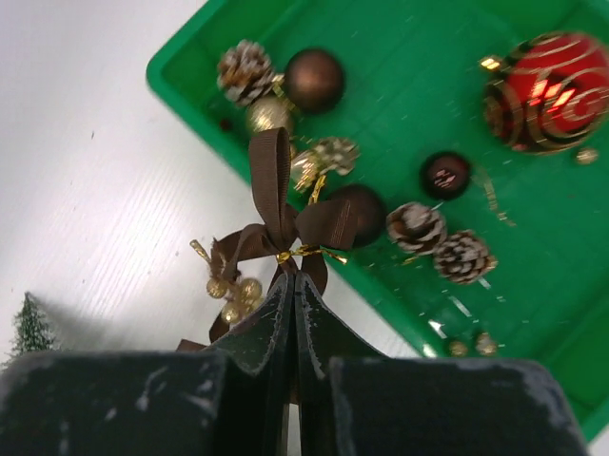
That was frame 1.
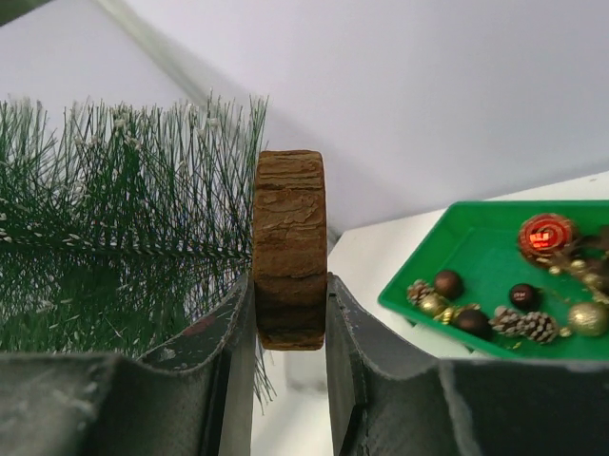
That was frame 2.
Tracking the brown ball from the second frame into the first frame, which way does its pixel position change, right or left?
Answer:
left
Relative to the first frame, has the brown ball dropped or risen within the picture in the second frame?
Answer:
dropped
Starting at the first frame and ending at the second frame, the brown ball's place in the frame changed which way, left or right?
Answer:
right
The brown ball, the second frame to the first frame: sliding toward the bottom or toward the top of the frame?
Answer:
toward the top
